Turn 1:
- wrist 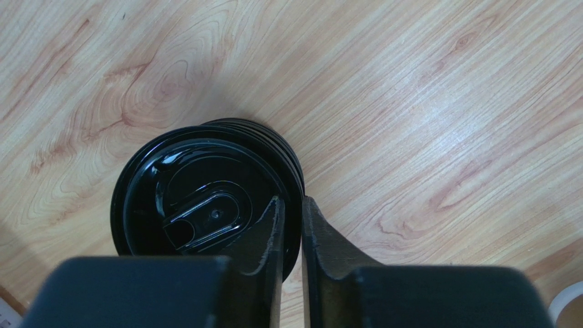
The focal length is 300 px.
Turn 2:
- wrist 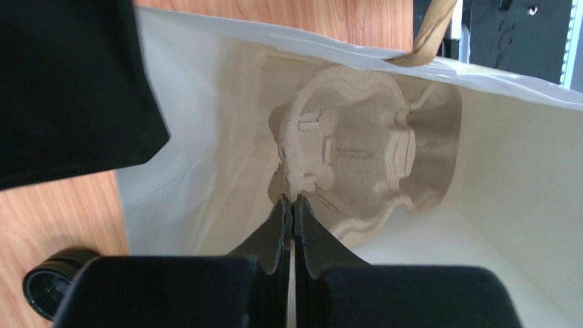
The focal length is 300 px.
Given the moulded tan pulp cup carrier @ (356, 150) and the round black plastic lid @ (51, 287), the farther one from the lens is the round black plastic lid.
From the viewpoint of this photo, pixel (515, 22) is 12 inches away.
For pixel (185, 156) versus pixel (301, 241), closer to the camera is pixel (301, 241).
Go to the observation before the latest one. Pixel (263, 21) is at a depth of 7 inches.
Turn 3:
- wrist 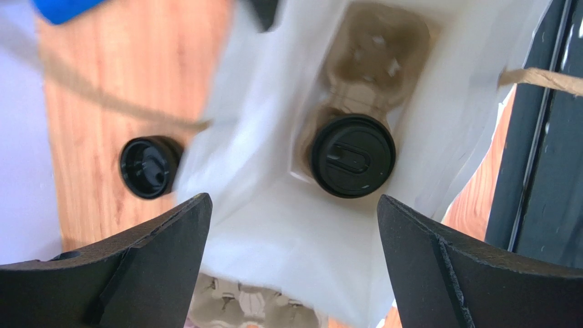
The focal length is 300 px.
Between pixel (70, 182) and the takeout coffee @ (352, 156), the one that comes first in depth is the takeout coffee @ (352, 156).
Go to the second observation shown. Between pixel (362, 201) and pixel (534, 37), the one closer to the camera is pixel (362, 201).
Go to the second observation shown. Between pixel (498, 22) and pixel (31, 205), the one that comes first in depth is pixel (498, 22).
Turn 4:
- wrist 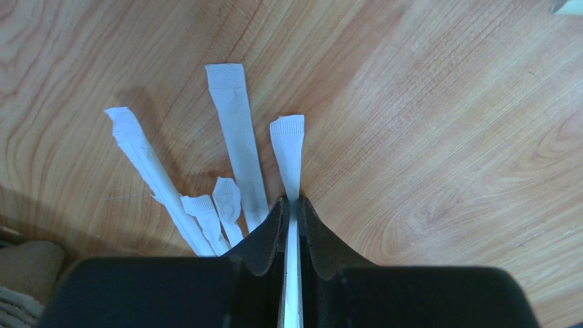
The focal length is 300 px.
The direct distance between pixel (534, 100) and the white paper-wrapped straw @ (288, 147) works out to 4 inches.
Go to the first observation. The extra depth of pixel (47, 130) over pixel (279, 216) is 4 inches.
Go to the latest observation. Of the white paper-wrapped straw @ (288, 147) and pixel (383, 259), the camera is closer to the white paper-wrapped straw @ (288, 147).
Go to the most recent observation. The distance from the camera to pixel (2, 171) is 6 inches.
